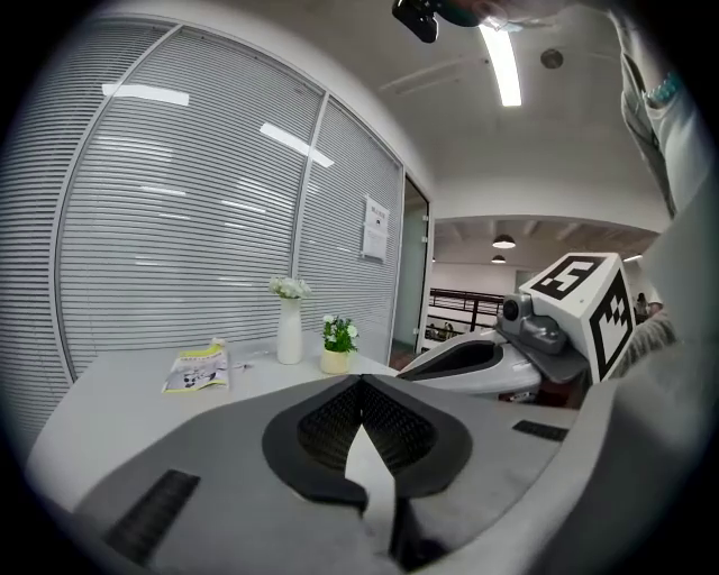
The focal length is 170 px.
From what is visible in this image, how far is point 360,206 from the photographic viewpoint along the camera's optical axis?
1248mm

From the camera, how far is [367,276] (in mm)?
1409

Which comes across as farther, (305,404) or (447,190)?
(447,190)

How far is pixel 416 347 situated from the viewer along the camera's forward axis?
2524 mm

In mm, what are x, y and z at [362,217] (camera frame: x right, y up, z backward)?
(17, 573, -1286)

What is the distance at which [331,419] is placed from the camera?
2.80 inches

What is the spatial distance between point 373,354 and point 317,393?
1650 millimetres

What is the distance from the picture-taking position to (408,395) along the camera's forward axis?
0.07 meters

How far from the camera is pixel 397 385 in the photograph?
0.09m

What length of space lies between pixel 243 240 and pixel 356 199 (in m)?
0.88

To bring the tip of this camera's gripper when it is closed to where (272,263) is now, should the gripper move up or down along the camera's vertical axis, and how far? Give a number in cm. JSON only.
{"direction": "up", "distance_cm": 18.3}

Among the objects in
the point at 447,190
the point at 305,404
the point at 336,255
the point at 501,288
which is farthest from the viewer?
the point at 501,288

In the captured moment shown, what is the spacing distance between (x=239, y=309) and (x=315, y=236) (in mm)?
586

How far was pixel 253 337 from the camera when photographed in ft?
2.44

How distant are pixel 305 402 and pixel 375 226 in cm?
145.9

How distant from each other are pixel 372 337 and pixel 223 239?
4.511 feet

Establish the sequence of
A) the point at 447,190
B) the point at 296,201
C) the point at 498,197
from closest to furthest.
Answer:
the point at 296,201 < the point at 498,197 < the point at 447,190

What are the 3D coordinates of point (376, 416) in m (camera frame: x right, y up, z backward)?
(0.010, -0.074, -0.084)

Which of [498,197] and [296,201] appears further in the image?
[498,197]

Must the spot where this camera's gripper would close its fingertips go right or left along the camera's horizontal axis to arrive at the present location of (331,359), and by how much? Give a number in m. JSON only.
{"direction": "left", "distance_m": 0.102}

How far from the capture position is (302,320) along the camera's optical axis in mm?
969

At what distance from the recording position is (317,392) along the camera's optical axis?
0.08 m

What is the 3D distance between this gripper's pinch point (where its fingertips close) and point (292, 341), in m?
0.53

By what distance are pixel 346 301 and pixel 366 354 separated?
0.61 metres

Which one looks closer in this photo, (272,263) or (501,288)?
(272,263)

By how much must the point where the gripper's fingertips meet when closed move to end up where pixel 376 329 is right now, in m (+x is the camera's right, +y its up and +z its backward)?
(0.154, -0.346, -1.488)

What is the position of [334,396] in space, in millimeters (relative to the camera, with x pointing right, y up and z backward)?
(-13, -55, -77)
